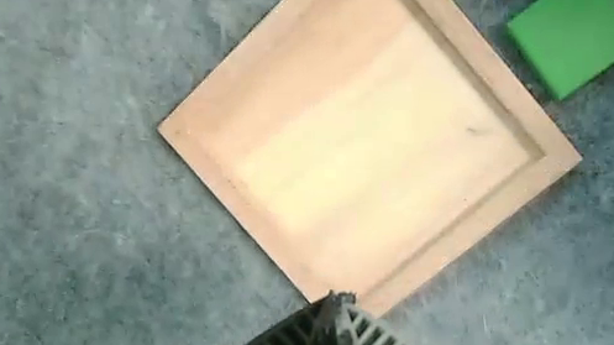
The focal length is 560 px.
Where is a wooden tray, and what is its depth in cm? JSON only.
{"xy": [365, 130], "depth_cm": 22.5}
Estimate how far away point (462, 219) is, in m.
0.224
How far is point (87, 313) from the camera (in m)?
0.260
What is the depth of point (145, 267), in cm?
25.2
